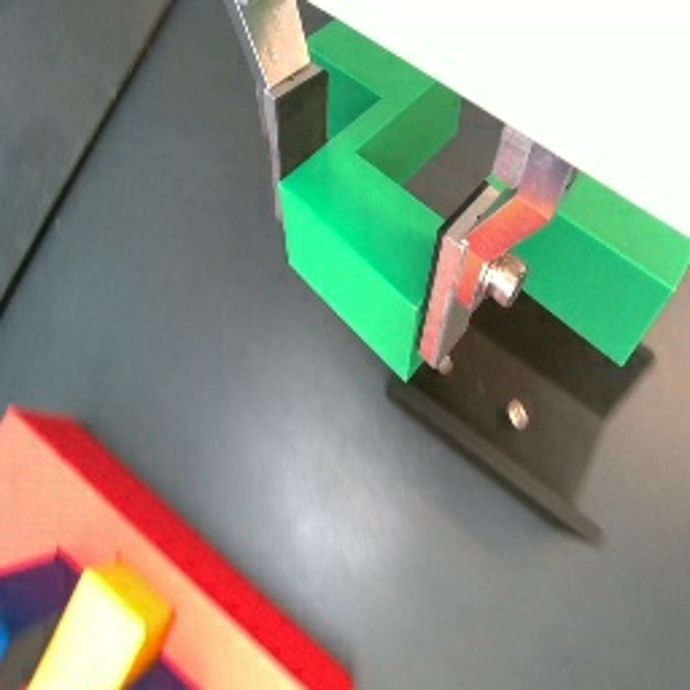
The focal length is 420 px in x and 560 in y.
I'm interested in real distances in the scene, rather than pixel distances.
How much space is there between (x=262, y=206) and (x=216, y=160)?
4.8 cm

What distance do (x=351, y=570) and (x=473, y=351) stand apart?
0.420ft

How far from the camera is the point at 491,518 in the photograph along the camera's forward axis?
25.8cm

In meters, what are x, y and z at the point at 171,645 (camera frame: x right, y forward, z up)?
(-0.085, 0.215, -0.115)

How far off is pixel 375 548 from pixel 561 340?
14.7 cm

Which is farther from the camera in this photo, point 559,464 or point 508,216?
point 559,464

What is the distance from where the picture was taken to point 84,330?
1.010ft

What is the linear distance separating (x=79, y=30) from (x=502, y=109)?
0.354 m

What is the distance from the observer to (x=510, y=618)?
9.76 inches

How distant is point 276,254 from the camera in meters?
0.301

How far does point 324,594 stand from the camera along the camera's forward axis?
0.261 meters

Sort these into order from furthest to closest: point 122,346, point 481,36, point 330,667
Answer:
point 122,346, point 330,667, point 481,36

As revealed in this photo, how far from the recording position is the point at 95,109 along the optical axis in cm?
32.3

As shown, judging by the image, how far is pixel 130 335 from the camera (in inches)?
11.93

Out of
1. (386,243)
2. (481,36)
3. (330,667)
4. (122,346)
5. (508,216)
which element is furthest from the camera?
(122,346)

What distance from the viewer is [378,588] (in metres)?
0.258

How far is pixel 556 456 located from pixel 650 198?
219 mm

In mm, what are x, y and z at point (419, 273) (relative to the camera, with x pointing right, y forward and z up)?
(26, 134, 18)

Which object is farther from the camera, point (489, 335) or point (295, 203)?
point (489, 335)

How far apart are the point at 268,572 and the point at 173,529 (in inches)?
2.43

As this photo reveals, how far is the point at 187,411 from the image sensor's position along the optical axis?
0.289 meters

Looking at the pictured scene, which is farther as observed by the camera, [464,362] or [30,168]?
[30,168]

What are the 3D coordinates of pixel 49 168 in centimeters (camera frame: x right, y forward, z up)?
(-21.6, 31.4, 10.1)
